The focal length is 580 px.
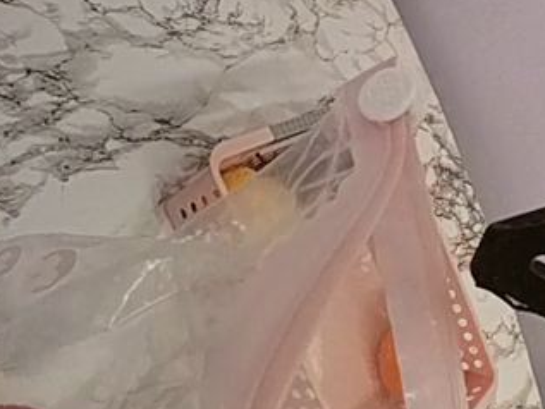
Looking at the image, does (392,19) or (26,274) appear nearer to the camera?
(26,274)

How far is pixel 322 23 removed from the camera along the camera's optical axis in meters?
0.640

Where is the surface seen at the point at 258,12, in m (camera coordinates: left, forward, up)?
(0.012, 0.577, 0.197)

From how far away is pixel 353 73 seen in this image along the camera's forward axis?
642 millimetres

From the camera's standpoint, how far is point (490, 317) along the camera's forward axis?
2.236 ft

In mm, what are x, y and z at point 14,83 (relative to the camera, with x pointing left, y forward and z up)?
(185, 385, 89)

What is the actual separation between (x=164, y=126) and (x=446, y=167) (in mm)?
399

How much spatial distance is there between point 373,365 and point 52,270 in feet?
0.974

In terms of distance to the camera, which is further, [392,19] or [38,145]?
[392,19]

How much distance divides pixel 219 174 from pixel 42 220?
124 mm

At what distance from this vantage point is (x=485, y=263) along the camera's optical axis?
0.423 ft

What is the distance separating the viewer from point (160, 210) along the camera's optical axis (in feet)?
1.414

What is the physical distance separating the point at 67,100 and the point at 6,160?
0.072 metres

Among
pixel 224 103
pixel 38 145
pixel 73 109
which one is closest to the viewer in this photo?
pixel 38 145

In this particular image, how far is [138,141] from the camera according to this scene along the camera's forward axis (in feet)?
1.436

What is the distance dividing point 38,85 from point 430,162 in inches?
18.58

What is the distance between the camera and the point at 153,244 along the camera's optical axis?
16.12 inches

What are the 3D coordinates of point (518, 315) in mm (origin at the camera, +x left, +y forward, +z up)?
(-343, 749, -150)

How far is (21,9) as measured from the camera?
40.6cm

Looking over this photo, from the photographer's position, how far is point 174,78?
48.0 cm

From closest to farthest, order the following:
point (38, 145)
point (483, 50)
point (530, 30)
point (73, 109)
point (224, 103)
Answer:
1. point (38, 145)
2. point (73, 109)
3. point (224, 103)
4. point (530, 30)
5. point (483, 50)

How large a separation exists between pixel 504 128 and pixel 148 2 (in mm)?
485

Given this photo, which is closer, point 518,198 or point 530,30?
point 530,30
